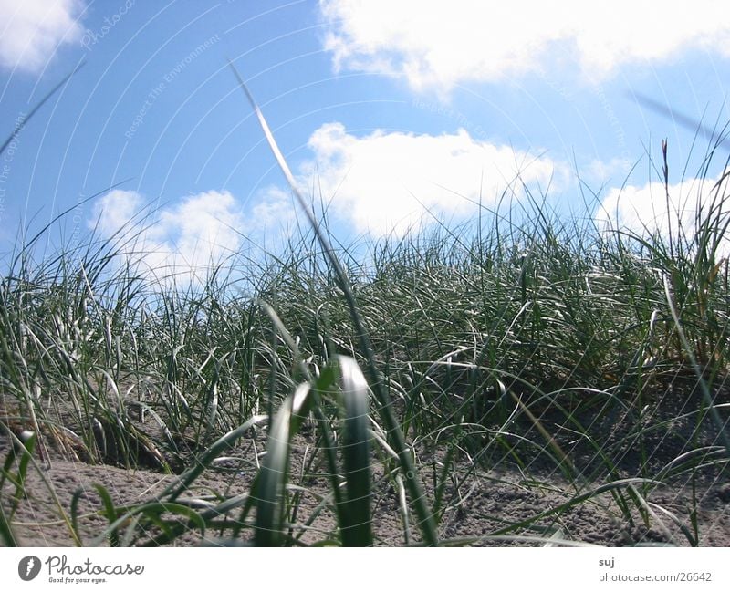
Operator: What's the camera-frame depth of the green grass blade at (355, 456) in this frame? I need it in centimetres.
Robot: around 31.3 cm
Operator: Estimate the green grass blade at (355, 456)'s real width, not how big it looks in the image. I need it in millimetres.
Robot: around 9 mm
